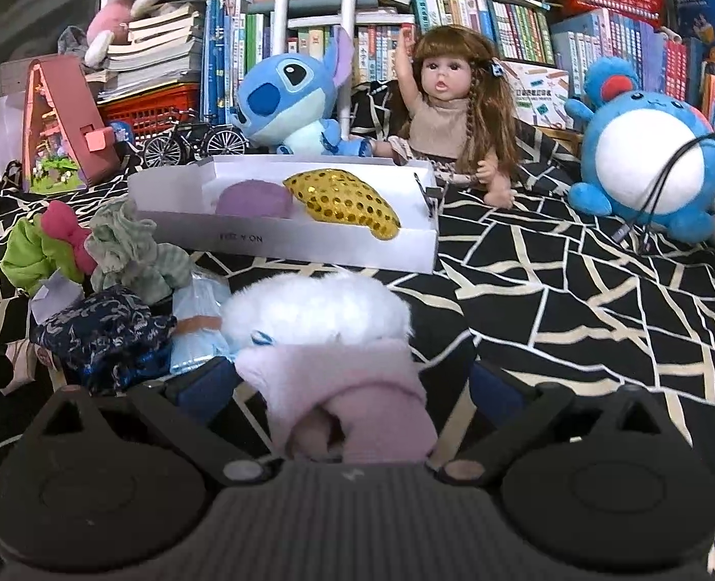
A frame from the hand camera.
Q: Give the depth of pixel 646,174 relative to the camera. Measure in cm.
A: Approx. 32.2 centimetres.
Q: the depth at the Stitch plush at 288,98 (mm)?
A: Approx. 423 millimetres.
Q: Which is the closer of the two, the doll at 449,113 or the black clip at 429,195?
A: The black clip.
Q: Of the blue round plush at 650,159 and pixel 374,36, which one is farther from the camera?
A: Pixel 374,36.
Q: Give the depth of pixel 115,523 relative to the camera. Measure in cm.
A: Approx. 3.9 centimetres.
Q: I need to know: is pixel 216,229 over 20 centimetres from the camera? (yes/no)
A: Yes.
